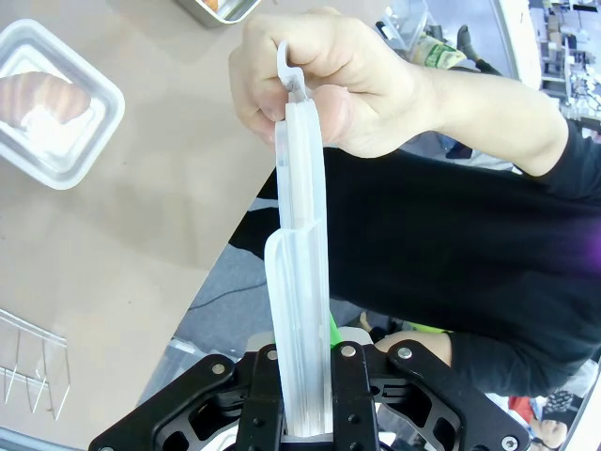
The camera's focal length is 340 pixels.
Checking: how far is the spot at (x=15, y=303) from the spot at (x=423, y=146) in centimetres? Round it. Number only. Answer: 246
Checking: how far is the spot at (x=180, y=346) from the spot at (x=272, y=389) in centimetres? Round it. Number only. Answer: 157
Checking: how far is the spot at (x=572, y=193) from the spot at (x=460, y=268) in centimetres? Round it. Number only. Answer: 19
